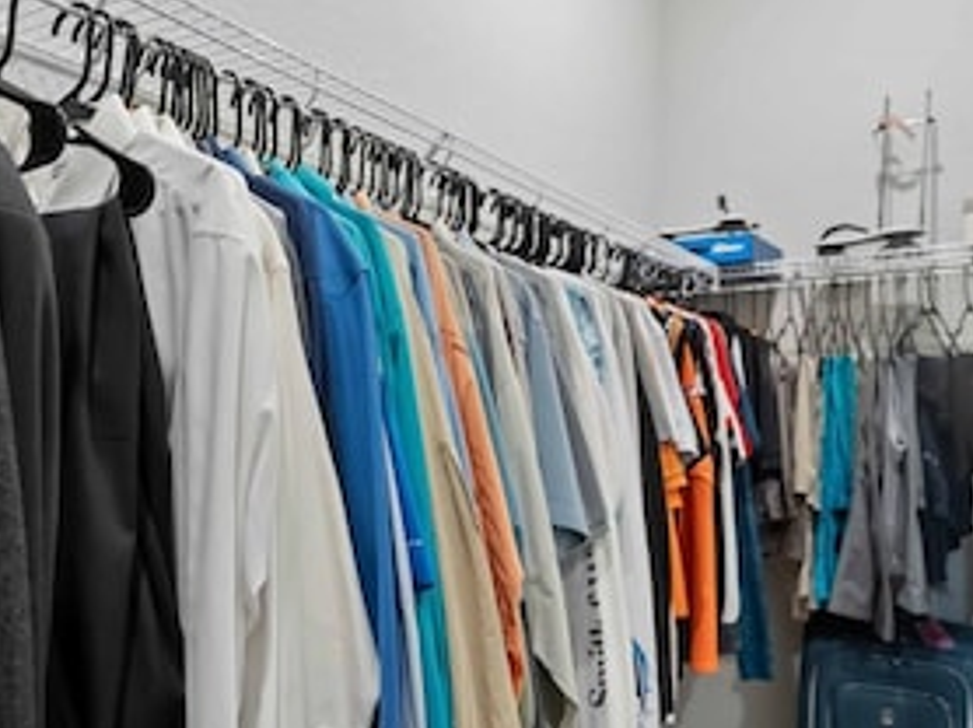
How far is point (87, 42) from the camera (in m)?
0.93
